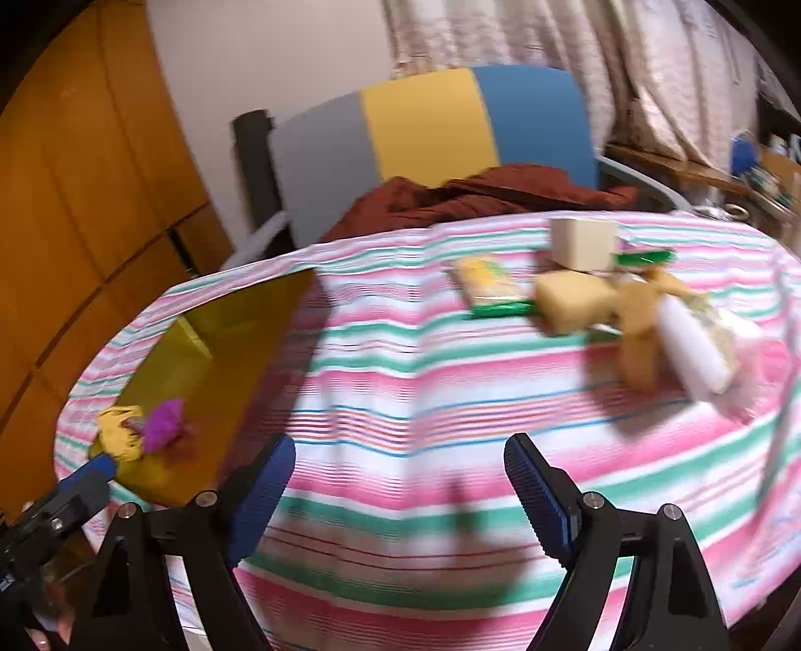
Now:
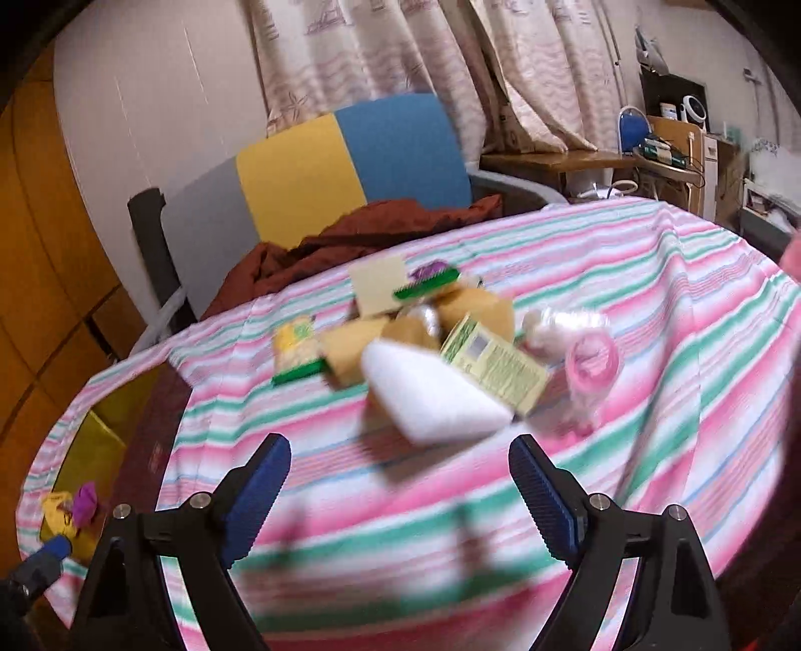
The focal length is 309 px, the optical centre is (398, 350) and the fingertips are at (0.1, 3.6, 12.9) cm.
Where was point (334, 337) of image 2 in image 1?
[558, 282]
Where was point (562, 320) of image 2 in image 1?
[736, 321]
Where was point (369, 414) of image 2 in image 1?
[590, 367]
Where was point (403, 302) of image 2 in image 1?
[615, 267]
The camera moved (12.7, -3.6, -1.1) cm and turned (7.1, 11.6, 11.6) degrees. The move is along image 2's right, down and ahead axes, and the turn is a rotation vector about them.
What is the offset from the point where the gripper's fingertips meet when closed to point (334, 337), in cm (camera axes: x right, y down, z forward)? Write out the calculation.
In image 1: (558, 282)
Lens distortion: too large to triangulate
Depth ≈ 27.0 cm
Right of the camera = (x - centre x) × depth / focal length = (334 - 398) × 27.0 / 309 = -5.6 cm
Down from the camera = (y - centre y) × depth / focal length = (337 - 350) × 27.0 / 309 = -1.1 cm
From the fingertips = (right, down, depth) - fingertips = (-5.6, -1.1, 27.0) - (0.1, 3.6, 12.9) = (-5.7, -4.7, 14.1) cm
If I closed now, would that point be between the fingertips? no
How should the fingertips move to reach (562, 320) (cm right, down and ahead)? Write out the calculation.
In image 1: (736, 321)
Lens distortion: too large to triangulate
Depth ≈ 21.3 cm
Right of the camera ≈ 12.6 cm
Down from the camera ≈ -2.3 cm
From the fingertips = (right, down, depth) - fingertips = (12.6, -2.3, 21.3) - (0.1, 3.6, 12.9) = (12.5, -5.9, 8.4) cm
If I closed now, would that point be between the fingertips? no
